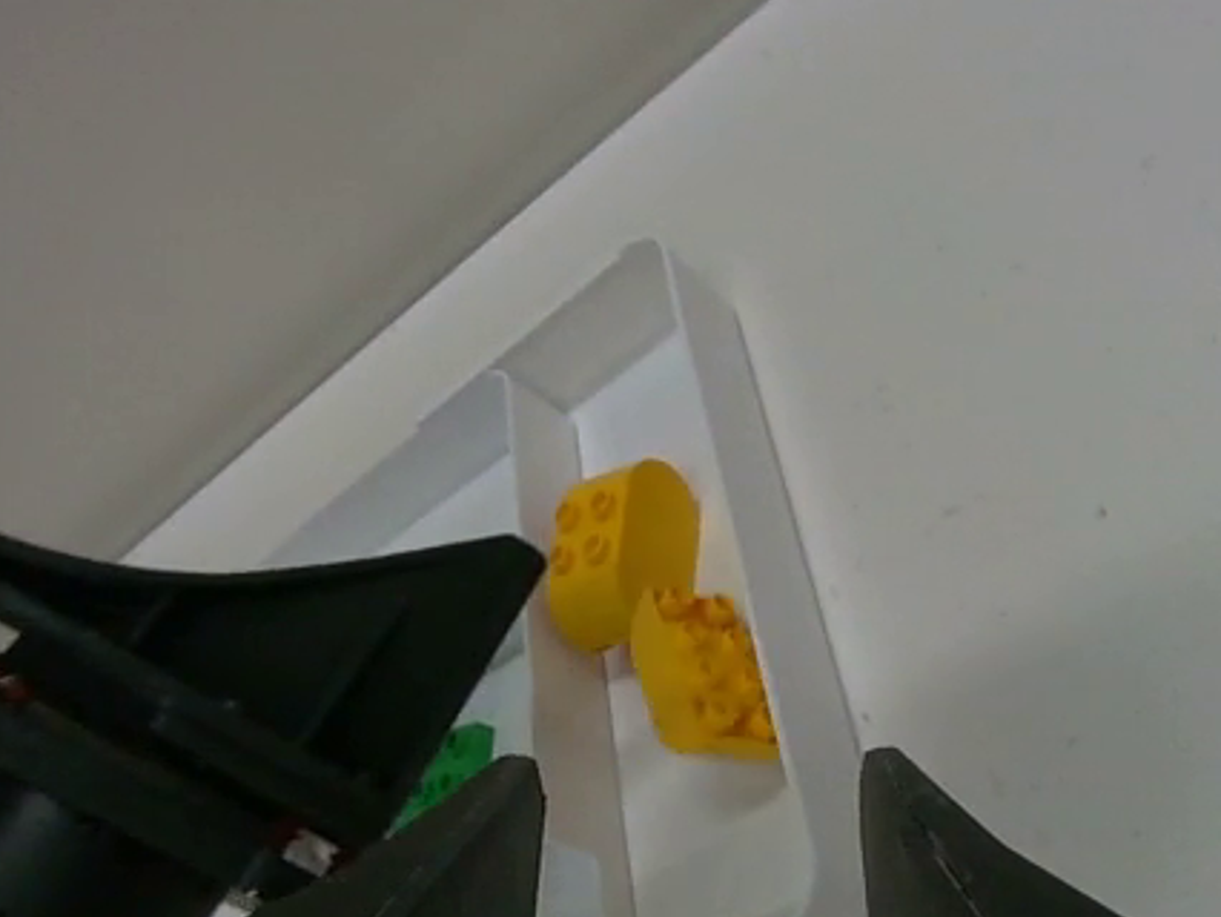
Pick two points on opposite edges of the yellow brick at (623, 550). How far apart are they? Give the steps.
Real size ≈ 5.6 cm
Endpoints: (623, 471), (623, 640)
Size in the image = 640 - 471 = 169 px
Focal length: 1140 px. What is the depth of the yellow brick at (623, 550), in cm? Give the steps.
Distance from the camera = focal length * real size / size in the image = 1140 * 5.6 / 169 = 37.8 cm
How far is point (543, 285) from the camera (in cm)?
52.6
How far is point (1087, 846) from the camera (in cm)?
27.7
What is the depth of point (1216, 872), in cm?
25.7
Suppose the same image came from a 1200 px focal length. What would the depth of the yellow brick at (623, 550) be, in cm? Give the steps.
Distance from the camera = focal length * real size / size in the image = 1200 * 5.6 / 169 = 39.8 cm
